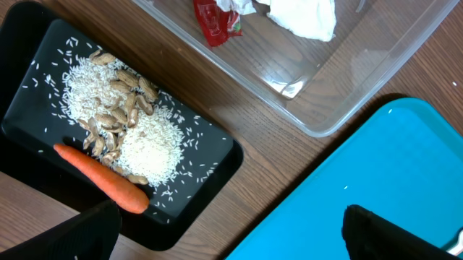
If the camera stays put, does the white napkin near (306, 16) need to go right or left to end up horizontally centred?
Left.
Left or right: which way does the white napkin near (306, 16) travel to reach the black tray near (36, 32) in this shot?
Left.
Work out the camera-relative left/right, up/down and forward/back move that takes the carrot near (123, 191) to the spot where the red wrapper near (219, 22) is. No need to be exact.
125 mm to the right, 183 mm up, 68 mm back.
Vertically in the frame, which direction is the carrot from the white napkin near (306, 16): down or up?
Down.
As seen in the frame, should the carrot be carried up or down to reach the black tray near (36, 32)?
Up.
